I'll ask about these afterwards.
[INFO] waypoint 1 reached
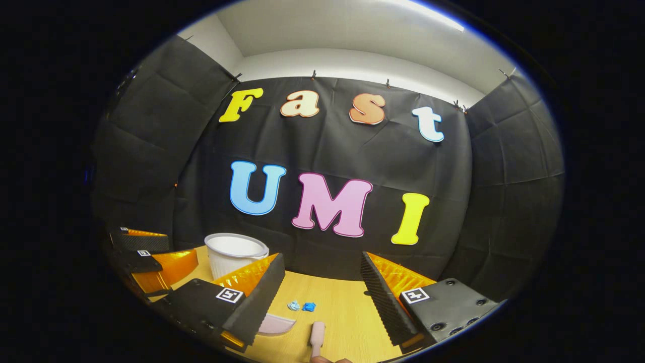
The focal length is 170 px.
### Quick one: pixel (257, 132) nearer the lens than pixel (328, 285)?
No

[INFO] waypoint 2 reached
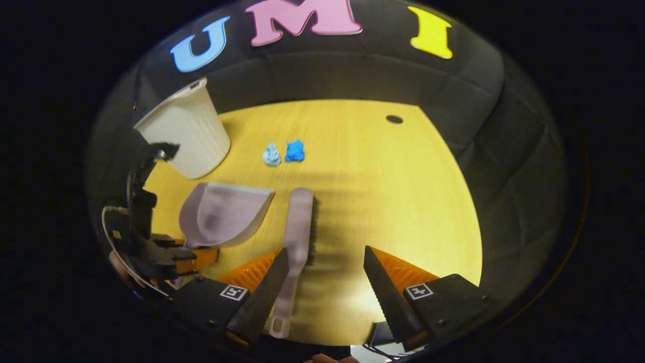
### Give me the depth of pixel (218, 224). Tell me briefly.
Approximately 0.228 metres.

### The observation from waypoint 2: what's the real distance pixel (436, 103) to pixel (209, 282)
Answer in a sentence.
It's about 0.718 metres.

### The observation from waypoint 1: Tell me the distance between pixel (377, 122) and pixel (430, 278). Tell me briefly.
Roughly 1.079 metres.

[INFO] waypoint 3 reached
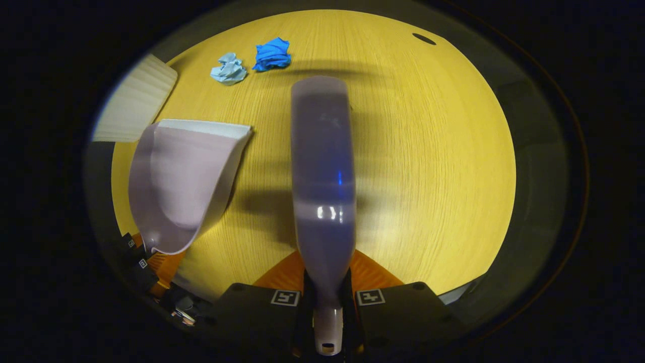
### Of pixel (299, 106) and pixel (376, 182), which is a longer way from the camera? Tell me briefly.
Farther: pixel (376, 182)

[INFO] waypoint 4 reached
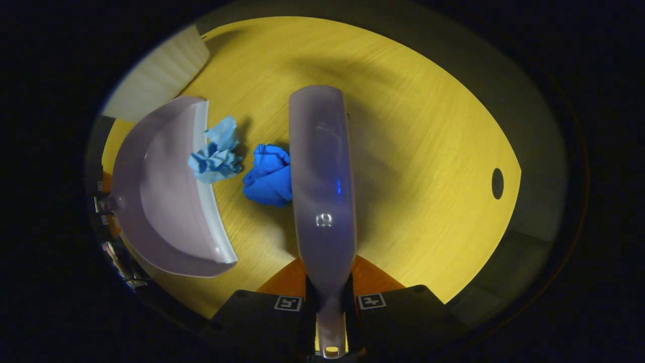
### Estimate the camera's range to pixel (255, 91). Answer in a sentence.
That's 0.149 metres.

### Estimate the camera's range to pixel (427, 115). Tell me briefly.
Maybe 0.151 metres.

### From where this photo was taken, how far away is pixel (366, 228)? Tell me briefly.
Close to 0.151 metres.

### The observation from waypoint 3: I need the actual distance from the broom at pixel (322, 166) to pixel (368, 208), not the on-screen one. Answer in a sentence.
They're about 0.074 metres apart.

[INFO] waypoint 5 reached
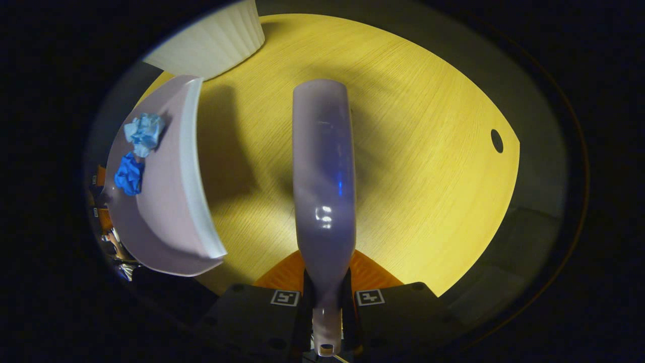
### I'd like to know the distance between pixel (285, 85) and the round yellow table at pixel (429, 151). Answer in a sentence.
My estimate is 0.229 metres.

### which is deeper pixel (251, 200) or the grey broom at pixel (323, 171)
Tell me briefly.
Pixel (251, 200), by depth.

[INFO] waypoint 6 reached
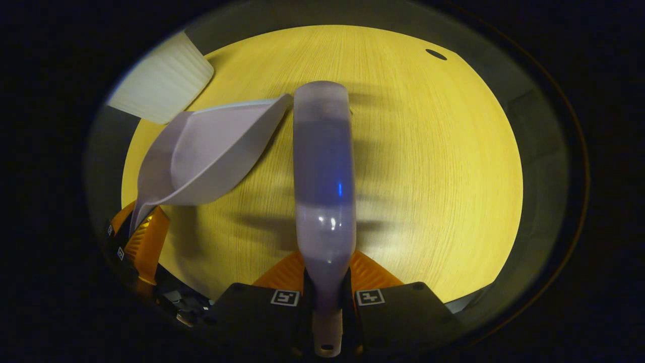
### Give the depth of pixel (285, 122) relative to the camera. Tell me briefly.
Approximately 0.149 metres.

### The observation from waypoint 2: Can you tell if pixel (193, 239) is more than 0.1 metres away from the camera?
Yes

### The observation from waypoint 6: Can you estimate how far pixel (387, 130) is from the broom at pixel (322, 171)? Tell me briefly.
Roughly 0.087 metres.

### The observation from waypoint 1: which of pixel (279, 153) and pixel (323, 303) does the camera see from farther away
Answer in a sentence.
The farther one is pixel (279, 153).

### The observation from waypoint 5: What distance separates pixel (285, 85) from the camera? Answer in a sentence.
That's 0.184 metres.

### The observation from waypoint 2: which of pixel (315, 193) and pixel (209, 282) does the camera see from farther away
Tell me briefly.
Farther: pixel (315, 193)

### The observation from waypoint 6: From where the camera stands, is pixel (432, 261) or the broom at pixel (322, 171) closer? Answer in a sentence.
The broom at pixel (322, 171) is the nearer one.

